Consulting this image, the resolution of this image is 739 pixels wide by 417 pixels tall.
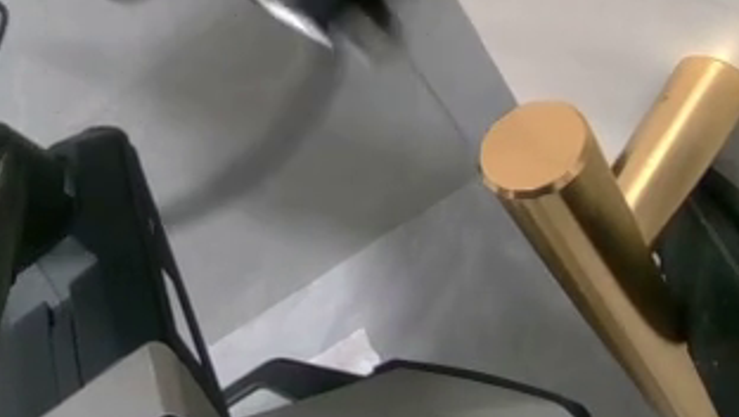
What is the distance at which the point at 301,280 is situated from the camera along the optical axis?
3.280ft

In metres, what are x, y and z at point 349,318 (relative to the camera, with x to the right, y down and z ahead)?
(-0.028, 0.135, 0.969)

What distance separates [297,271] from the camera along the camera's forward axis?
3.206 feet

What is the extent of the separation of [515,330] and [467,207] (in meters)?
0.165

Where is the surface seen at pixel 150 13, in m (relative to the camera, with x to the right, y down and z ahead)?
(-0.189, -0.168, 0.652)

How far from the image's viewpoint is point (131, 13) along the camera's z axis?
65.0cm

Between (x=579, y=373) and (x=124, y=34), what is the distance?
1.737 feet

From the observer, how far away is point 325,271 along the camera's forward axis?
992 mm

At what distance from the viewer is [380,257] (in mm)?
978

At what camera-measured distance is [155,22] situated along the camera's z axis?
657mm

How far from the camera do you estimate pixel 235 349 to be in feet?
3.491

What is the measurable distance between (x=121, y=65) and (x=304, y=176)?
0.790 feet

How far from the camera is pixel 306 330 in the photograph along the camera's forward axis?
3.312 feet

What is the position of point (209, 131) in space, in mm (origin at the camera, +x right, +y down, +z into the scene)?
(-161, -77, 767)

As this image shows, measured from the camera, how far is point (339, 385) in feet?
2.593
